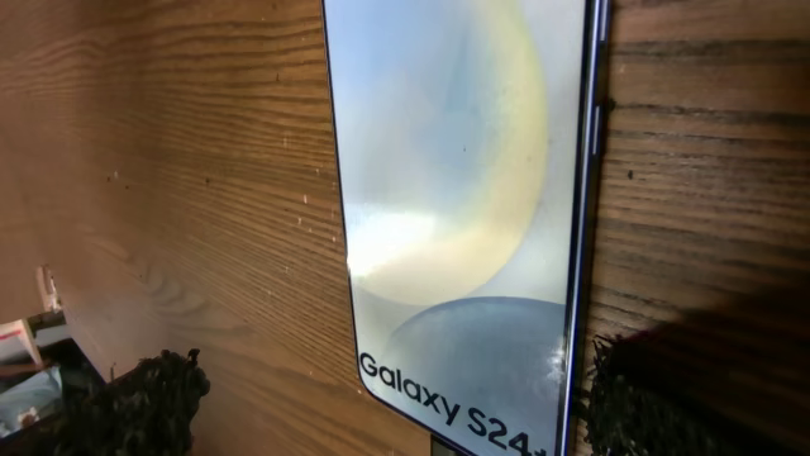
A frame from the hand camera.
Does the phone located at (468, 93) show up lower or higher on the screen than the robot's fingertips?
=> Higher.
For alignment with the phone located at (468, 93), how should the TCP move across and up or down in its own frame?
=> 1.5 cm right, then 6.0 cm up.
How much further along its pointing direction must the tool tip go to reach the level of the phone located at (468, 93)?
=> Around 2.3 cm.
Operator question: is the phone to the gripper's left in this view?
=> No.
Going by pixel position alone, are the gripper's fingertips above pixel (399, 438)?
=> Yes.
